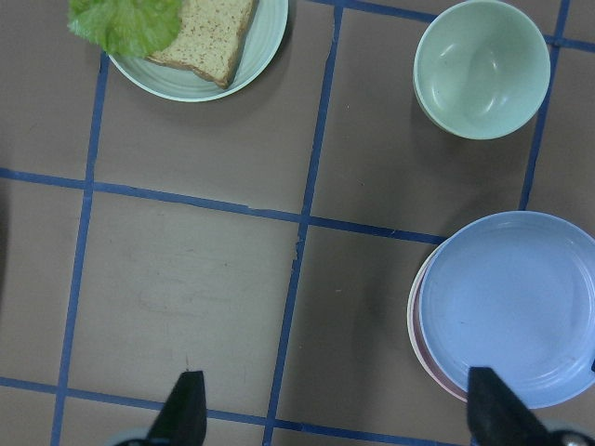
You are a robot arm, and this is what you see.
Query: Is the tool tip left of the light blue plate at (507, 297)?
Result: Yes
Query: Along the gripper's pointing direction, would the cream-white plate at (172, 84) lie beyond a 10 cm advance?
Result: Yes
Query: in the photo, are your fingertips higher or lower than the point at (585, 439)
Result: Higher
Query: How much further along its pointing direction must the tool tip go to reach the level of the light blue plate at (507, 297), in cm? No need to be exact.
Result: 33 cm
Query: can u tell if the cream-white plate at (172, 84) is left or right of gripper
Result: Left
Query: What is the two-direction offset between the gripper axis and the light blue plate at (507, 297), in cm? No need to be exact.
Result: Right: 22 cm / down: 6 cm
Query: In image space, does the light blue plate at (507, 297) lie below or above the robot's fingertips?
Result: Above
